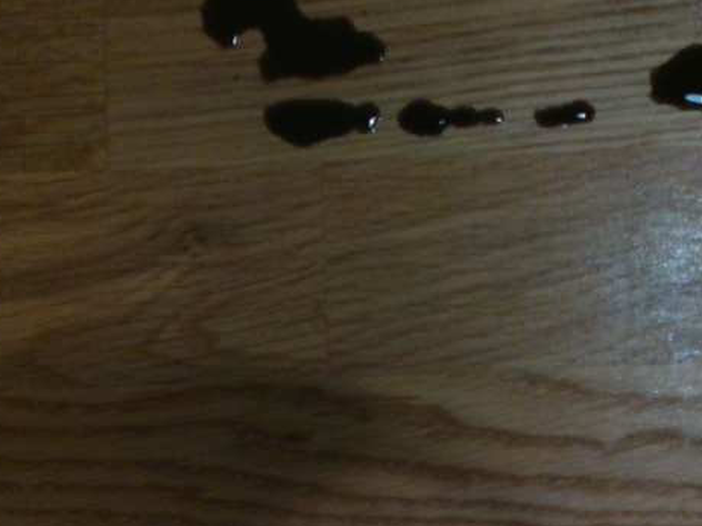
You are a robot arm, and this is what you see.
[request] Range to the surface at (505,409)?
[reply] 220 mm
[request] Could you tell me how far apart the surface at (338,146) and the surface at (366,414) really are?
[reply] 65 mm
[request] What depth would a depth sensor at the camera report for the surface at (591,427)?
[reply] 219 mm
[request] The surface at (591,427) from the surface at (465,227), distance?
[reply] 57 mm
